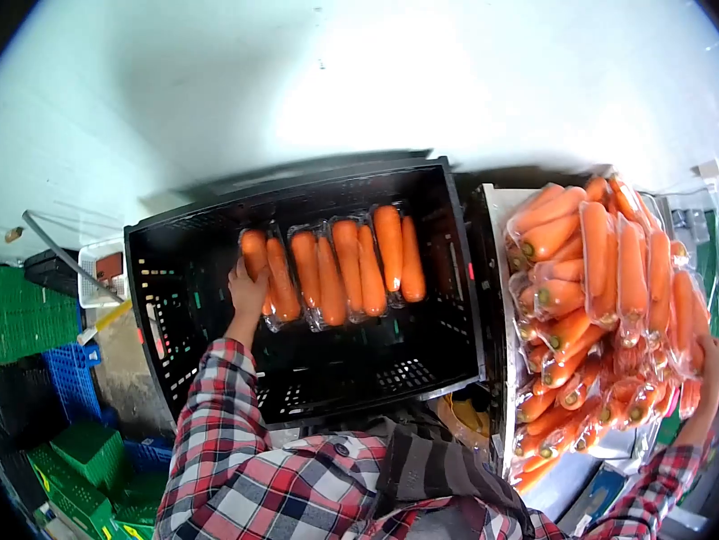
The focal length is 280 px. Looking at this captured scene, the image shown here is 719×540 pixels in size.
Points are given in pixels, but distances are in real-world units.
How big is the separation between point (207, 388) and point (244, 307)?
17.8 cm

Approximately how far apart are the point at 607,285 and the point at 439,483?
404 millimetres

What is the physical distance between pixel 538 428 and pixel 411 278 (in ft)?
1.444

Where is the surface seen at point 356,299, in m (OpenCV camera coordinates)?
(-0.006, 0.062, 0.586)

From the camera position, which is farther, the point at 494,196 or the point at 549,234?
the point at 494,196

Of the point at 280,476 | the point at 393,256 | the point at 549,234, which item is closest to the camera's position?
the point at 280,476

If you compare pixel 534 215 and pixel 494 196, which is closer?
pixel 534 215

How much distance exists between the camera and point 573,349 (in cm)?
38.1

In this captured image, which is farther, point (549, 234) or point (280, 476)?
point (549, 234)

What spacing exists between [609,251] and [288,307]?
0.642 metres

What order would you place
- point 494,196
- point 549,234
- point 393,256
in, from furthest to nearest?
point 393,256, point 494,196, point 549,234

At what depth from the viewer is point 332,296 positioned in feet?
1.888

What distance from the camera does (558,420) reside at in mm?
403

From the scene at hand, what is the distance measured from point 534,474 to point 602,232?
1.754 ft

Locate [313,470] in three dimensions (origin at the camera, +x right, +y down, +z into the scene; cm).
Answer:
(-3.5, 14.9, 16.5)

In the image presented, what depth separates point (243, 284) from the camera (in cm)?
48.6

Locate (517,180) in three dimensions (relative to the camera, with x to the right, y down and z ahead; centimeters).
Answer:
(37.3, -21.3, 55.6)

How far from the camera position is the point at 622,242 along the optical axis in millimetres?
317

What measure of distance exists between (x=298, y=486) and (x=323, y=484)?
23 millimetres

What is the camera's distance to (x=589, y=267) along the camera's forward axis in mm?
346

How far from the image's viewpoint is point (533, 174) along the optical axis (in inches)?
20.86

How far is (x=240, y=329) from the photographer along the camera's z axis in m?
0.422

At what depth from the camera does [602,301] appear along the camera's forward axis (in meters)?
0.319
